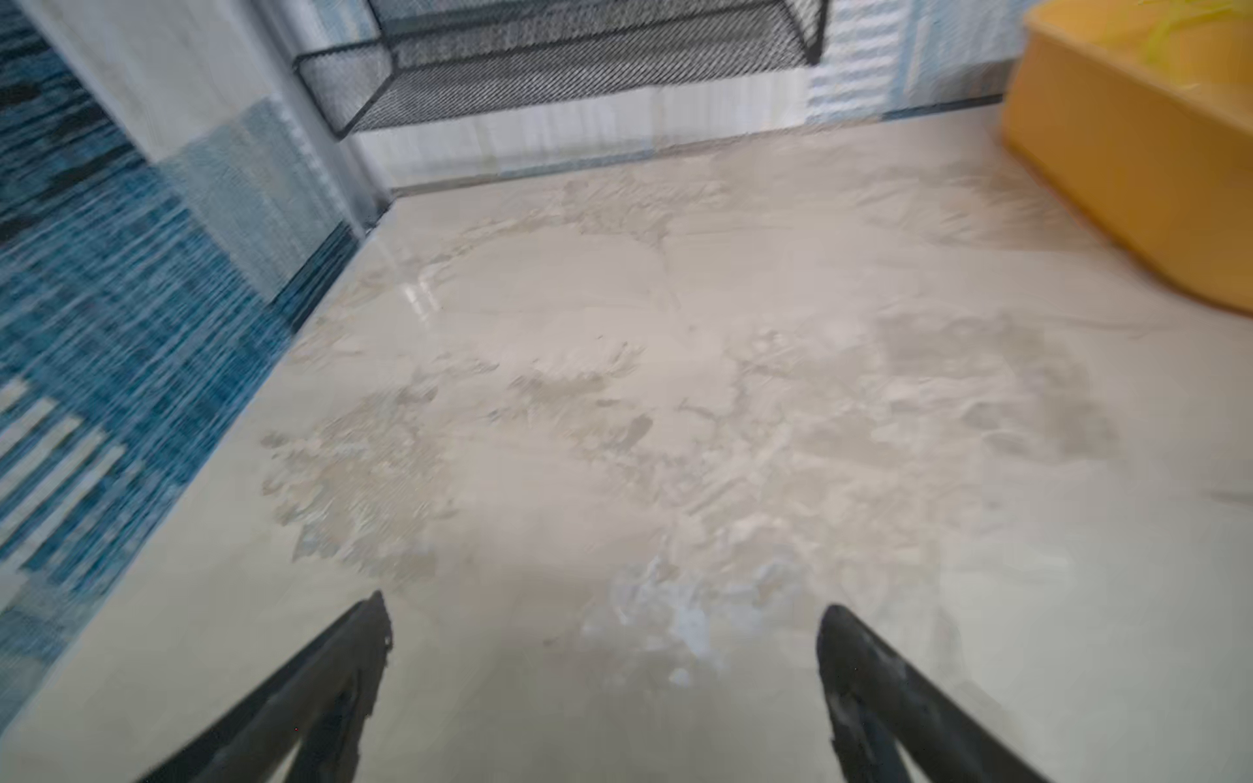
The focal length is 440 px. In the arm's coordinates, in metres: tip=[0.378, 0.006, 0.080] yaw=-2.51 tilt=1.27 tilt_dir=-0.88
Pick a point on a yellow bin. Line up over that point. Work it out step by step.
Yellow bin: pixel (1081, 118)
Where the gripper would land: (633, 704)
Offset right in the image ≈ 0.261 m
Offset up in the image ≈ 0.223 m
Image right, in the arm's axes = (cos(yaw), sin(yaw)) = (cos(-2.51), sin(-2.51)) = (-0.807, -0.590)
Image up, in the arm's axes = (-sin(yaw), cos(yaw)) = (0.590, -0.807)
Move = offset right * image right + offset up * image up = 0.261 * (-0.807, -0.590) + 0.223 * (0.590, -0.807) = (-0.079, -0.334) m
New position = tip + move = (0.378, 0.006) + (-0.079, -0.334) = (0.299, -0.328) m
Distance to move = sqrt((-0.079)^2 + (-0.334)^2) = 0.343 m
Lined up to begin with (within 0.02 m)? 0.343 >= 0.02, so no
